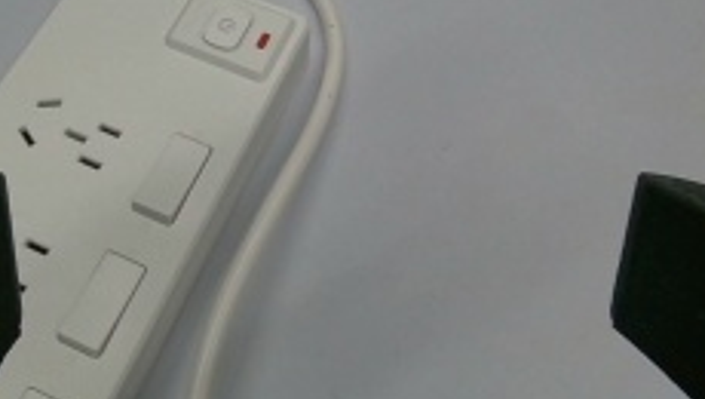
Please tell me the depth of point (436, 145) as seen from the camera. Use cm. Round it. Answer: 25 centimeters
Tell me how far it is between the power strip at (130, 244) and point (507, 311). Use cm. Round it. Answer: 12 centimeters
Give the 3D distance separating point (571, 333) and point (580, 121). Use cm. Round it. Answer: 8 centimeters
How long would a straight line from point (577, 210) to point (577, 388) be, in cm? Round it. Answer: 6 centimeters
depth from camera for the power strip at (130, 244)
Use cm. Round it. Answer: 19 centimeters
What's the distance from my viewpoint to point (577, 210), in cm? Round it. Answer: 25 centimeters
